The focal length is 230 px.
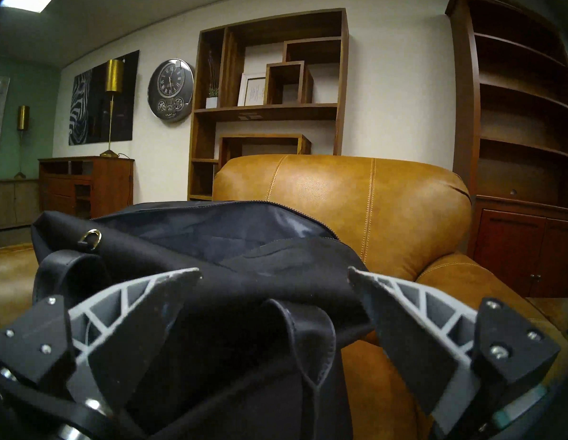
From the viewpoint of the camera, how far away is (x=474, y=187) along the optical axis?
1.152 metres

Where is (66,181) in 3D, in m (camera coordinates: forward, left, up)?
(2.119, 2.387, 0.401)

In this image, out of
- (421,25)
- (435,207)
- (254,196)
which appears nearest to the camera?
(435,207)

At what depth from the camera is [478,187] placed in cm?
136.4

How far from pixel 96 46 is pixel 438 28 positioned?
3856mm

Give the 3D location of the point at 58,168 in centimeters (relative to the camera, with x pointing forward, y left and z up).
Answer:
(239.6, 287.9, 63.5)

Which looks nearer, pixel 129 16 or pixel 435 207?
pixel 435 207

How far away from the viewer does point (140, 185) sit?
2.296 metres

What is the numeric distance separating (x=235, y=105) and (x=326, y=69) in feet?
2.480

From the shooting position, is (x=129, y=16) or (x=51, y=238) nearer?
(x=51, y=238)

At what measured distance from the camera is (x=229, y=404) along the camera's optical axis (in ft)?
0.521

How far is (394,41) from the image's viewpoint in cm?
140.8

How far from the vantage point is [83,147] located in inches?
101.66

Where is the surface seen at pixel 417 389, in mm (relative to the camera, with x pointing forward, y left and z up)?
(66, -43, -55)

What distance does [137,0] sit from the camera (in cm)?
160.2

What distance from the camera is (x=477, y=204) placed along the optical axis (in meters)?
1.074

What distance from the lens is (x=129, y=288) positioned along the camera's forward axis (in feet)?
0.244

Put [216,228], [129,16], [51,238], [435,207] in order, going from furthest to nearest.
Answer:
[129,16], [435,207], [216,228], [51,238]

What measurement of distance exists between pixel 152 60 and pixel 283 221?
2.777 m

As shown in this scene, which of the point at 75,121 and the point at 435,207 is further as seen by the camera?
the point at 75,121

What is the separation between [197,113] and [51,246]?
69.72 inches

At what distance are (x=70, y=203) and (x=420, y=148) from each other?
3320mm

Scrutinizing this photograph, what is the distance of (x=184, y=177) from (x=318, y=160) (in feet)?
5.711
